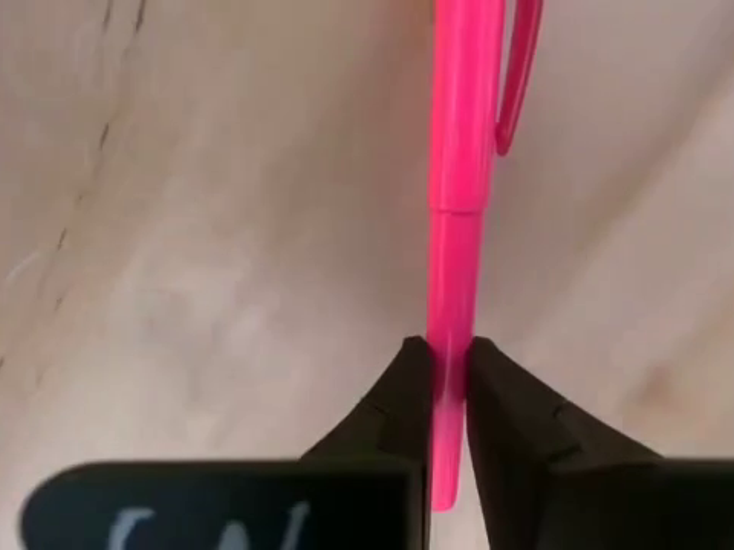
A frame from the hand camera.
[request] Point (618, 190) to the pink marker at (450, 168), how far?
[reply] Looks like 0.056 metres.
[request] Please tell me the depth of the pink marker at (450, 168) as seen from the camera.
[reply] Its depth is about 0.086 metres.
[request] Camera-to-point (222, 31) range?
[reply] The depth is 0.090 metres.
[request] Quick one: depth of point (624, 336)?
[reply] About 0.138 metres.
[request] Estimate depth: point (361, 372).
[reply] Depth: 0.129 metres.
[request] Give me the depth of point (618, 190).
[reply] Roughly 0.116 metres from the viewpoint.
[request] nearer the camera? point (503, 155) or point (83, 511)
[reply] Point (83, 511) is the nearer one.
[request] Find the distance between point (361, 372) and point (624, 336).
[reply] I get 0.077 metres.
